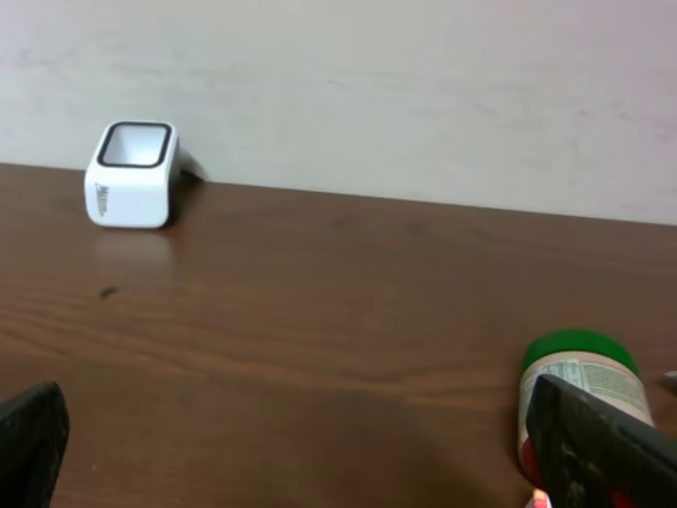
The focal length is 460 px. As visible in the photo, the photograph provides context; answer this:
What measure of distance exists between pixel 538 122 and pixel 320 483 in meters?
0.50

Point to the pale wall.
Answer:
(406, 85)

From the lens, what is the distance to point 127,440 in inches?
10.49

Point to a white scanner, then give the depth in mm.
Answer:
(134, 174), 460 mm

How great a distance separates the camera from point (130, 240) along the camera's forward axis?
462 mm

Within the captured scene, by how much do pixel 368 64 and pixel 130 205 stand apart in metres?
0.32

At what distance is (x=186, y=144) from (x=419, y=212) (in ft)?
1.04

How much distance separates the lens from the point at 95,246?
44.6 centimetres

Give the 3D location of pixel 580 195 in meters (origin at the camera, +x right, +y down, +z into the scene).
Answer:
(0.311, -0.076, 0.626)

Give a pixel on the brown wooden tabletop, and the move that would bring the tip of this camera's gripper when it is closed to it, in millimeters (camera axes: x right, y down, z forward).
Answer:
(308, 325), offset (-15, 25, 287)

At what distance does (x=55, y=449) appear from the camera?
0.09m

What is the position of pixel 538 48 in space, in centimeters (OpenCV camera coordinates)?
(22.4, -23.3, 54.2)

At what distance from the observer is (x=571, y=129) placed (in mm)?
584

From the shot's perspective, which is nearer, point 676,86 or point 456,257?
point 456,257

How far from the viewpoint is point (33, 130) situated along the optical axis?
584 mm

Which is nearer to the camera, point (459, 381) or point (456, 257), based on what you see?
point (459, 381)

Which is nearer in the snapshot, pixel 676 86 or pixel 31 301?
pixel 31 301

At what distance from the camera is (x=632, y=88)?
56.2 centimetres

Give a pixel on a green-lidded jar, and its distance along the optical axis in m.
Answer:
(588,373), 0.270 m

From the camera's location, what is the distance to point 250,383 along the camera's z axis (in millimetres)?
319

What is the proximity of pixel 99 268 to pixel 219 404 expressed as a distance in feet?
0.67
